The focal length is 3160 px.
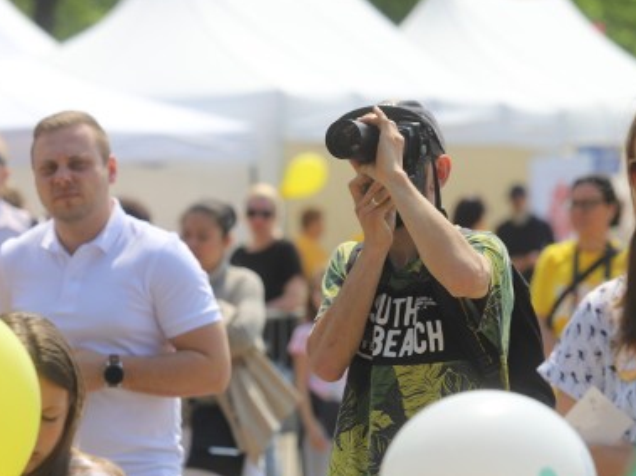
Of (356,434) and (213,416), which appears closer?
(356,434)

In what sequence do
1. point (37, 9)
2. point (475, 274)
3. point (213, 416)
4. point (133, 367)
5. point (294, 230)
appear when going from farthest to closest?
1. point (37, 9)
2. point (294, 230)
3. point (213, 416)
4. point (133, 367)
5. point (475, 274)

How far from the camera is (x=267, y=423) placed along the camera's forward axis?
13867 mm

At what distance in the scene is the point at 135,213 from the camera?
18187 millimetres

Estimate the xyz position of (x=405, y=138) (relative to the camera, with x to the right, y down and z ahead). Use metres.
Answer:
(0.19, -0.22, 6.89)

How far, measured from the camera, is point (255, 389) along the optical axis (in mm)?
14008

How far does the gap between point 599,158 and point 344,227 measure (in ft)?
30.0

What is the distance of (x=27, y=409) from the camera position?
569 centimetres

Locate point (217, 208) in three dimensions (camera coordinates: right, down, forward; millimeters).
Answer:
(-480, -140, 15046)

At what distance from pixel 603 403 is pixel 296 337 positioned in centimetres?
1238

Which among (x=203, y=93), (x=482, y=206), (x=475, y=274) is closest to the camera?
(x=475, y=274)

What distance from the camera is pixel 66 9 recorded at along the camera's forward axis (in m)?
61.9

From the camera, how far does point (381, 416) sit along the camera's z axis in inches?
269

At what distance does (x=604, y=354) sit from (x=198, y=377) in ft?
9.65

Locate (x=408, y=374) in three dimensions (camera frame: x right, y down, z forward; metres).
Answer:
(0.20, 0.30, 6.84)

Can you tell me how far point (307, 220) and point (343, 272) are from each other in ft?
73.8

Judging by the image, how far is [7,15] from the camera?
33.7 m

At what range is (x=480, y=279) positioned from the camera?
261 inches

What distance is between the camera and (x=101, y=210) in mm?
9374

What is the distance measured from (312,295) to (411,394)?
465 inches

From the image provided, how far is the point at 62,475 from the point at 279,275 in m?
15.4

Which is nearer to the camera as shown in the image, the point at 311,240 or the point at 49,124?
the point at 49,124

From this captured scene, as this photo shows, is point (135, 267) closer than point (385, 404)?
No
